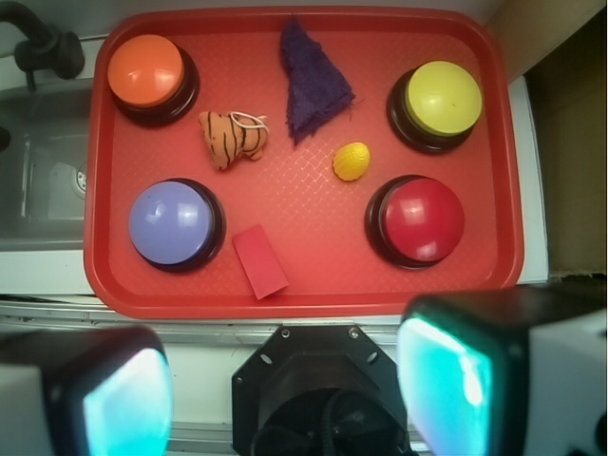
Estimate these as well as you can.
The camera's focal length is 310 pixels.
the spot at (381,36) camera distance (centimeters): 30.2
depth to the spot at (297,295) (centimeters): 28.0
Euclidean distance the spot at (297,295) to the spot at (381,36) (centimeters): 26.7
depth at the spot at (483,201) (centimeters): 29.5
